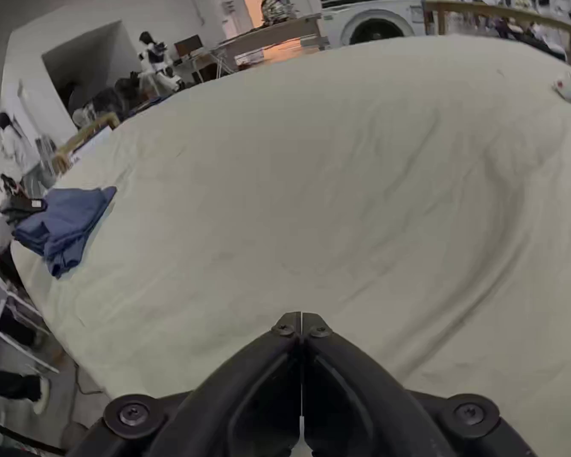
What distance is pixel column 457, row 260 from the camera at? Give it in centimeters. 13.0 centimeters.
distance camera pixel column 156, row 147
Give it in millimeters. 500 millimeters.
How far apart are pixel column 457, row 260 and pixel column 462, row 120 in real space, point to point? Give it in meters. 0.202 meters.
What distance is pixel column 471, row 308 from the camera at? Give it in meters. 0.108 meters.
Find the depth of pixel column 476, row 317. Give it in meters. 0.103 meters.
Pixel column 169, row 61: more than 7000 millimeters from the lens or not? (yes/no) No.
